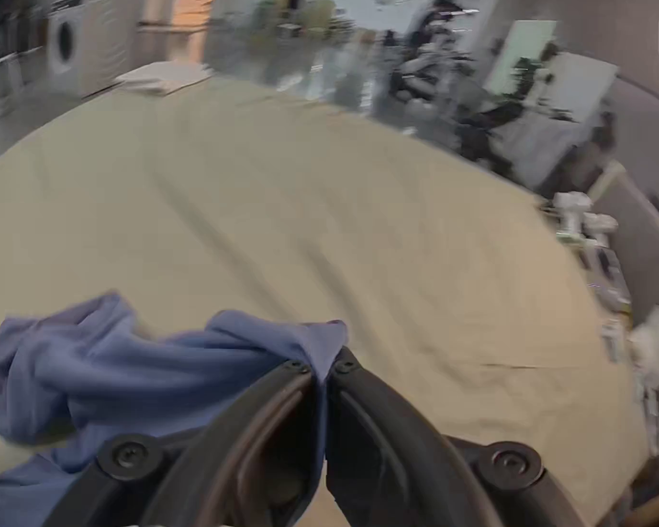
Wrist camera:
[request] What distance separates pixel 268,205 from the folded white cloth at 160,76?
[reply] 71.0 centimeters.
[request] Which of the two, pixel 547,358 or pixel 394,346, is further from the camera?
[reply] Pixel 547,358.
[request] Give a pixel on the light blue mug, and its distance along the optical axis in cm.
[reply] I don't see any light blue mug in this image.
